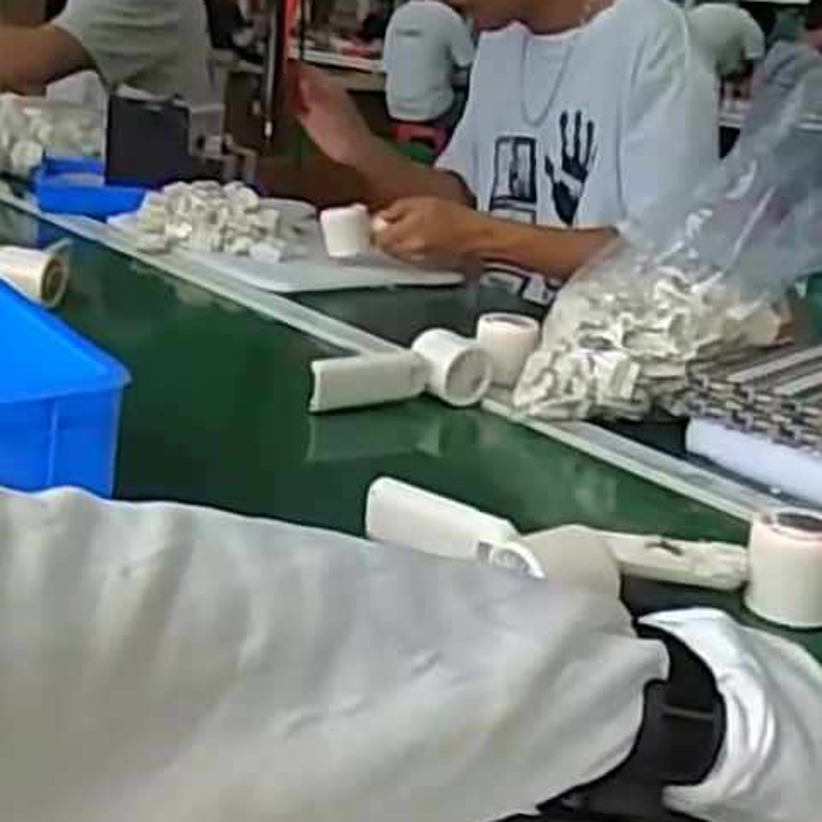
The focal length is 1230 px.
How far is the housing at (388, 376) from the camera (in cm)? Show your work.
Endpoints: (311, 373), (491, 366)
Actual size: about 15.1 cm
Apparent size = sqrt((491 - 311)^2 + (373 - 366)^2) = 180 px
Depth = focal length * actual size / apparent size = 1230 * 15.1 / 180 = 103.2 cm
